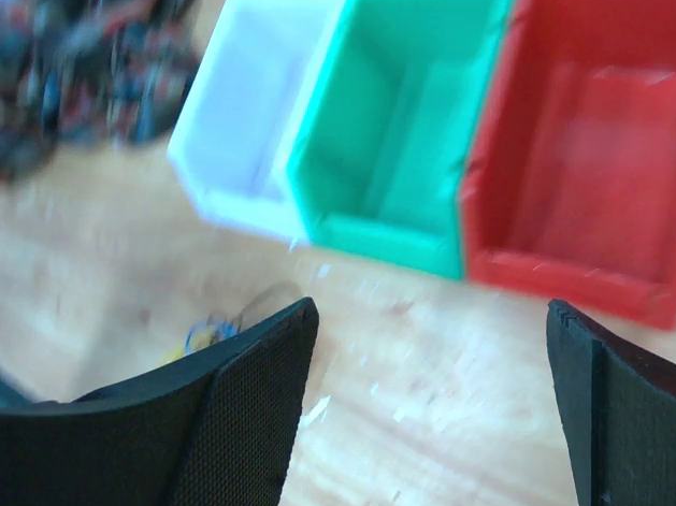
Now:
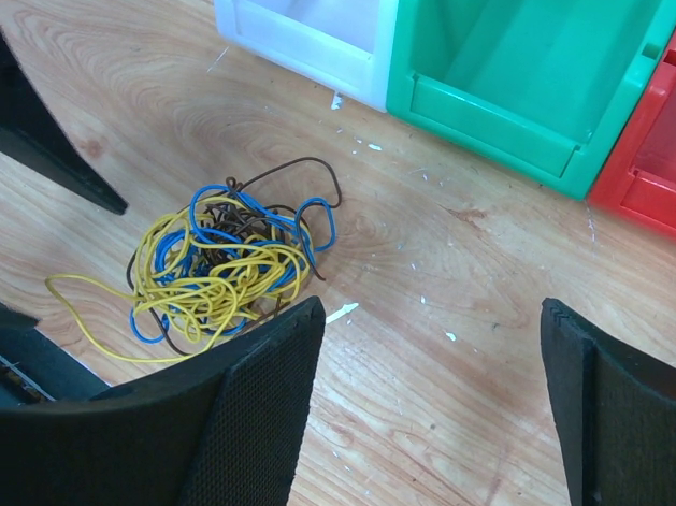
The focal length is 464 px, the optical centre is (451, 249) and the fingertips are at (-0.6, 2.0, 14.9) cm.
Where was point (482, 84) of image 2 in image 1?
[387, 203]
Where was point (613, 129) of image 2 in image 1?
[449, 227]
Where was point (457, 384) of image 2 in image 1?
[411, 453]
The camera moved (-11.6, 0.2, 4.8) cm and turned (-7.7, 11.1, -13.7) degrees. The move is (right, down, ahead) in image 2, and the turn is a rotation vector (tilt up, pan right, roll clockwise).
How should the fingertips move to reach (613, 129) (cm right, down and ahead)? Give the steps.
In image 1: (449, 227)
Lens distortion: small
Without the rotation = (449, 227) rotated by (7.7, -11.1, 13.7) degrees = (371, 152)
Parallax in x = 371 - 613 = -242 px
Pixels from centre = 371 - 451 = -80 px
Depth = (focal length * move right - pixels from centre * move ahead) / parallax = (464 * (-11.6) - (-80) * 4.8) / (-242) = (-5382.4 - (-384)) / (-242) = -4998.4 / (-242) = 20.7 cm
Right of the camera = (x - centre x) * depth / focal length = (613 - 451) * 20.7 / 464 = 7.2 cm
Down from the camera = (y - centre y) * depth / focal length = (129 - 249) * 20.7 / 464 = -5.4 cm
From the fingertips = (right, down, depth) - fingertips = (7.2, -5.4, 20.7) - (-0.6, 2.0, 14.9) = (7.8, -7.4, 5.8) cm
Is that point where the fingertips would close? no
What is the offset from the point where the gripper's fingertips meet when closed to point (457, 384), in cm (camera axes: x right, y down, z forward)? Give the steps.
In image 1: (411, 453)
Lens distortion: small
Without the rotation = (411, 453) rotated by (7.7, -11.1, 13.7) degrees = (282, 364)
Parallax in x = 282 - 457 = -175 px
Pixels from centre = 282 - 451 = -169 px
Depth = (focal length * move right - pixels from centre * move ahead) / parallax = (464 * (-11.6) - (-169) * 4.8) / (-175) = (-5382.4 - (-811.2)) / (-175) = -4571.2 / (-175) = 26.1 cm
Right of the camera = (x - centre x) * depth / focal length = (457 - 451) * 26.1 / 464 = 0.3 cm
Down from the camera = (y - centre y) * depth / focal length = (384 - 249) * 26.1 / 464 = 7.6 cm
From the fingertips = (right, down, depth) - fingertips = (0.3, 7.6, 26.1) - (-0.6, 2.0, 14.9) = (0.9, 5.6, 11.2) cm
Is that point where the fingertips would close? no
